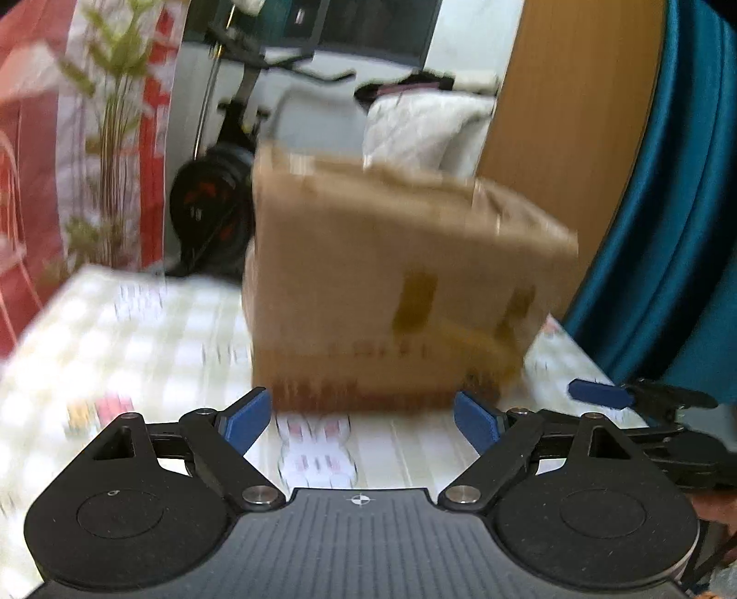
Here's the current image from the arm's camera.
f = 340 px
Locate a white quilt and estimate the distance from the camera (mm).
(424, 124), 745mm
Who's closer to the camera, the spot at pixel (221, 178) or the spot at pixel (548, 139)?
the spot at pixel (548, 139)
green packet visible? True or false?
false
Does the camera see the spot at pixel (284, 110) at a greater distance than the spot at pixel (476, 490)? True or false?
true
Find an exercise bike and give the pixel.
(216, 184)
